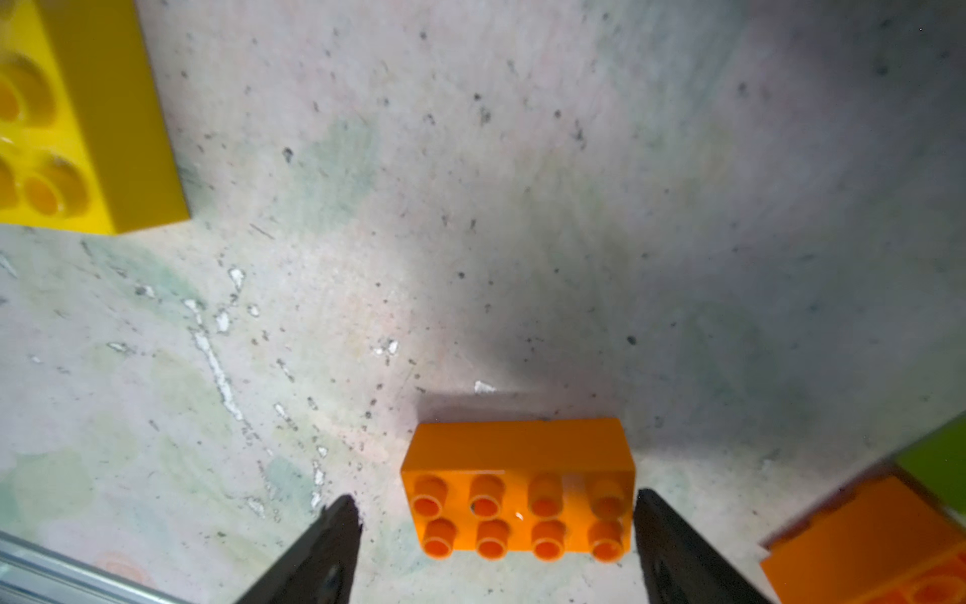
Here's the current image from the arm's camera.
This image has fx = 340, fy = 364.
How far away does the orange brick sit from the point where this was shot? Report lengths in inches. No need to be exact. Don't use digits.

Four inches

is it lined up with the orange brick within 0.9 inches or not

Yes

